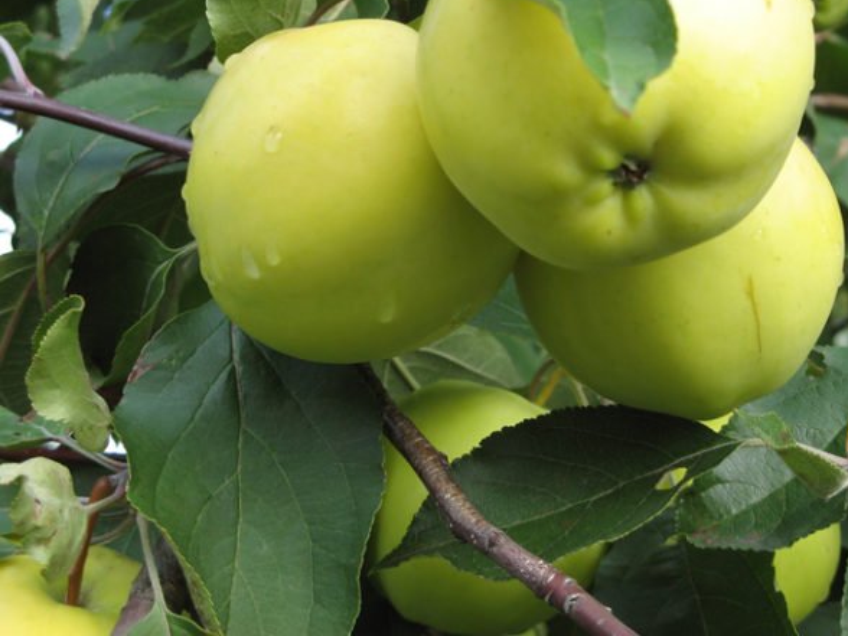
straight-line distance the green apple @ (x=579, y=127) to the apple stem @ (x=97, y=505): 14.2 centimeters
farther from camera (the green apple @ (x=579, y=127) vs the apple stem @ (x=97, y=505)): the apple stem
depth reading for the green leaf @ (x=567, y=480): 42.0 centimeters
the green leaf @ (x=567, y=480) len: 7.4 centimeters
